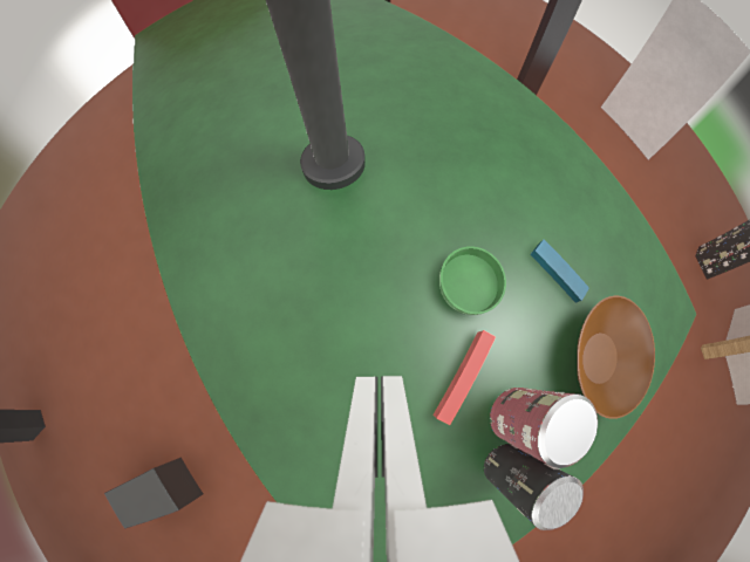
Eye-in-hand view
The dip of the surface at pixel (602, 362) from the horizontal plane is 0°.
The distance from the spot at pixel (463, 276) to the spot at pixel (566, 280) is 5.7 inches.
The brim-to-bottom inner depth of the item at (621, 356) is 1.7 inches.
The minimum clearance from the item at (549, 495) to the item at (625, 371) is 3.5 inches.
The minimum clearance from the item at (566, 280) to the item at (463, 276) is 2.3 inches.
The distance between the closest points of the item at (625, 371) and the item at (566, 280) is 1.0 inches.
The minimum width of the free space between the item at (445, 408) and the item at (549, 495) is 2.8 inches.
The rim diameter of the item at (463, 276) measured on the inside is 3.0 inches.
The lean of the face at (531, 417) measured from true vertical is 0°.
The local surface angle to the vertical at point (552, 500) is 89°.
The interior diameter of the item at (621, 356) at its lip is 6.0 inches.
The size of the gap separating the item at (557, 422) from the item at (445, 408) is 1.6 inches.
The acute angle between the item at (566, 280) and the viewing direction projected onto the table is 42°.
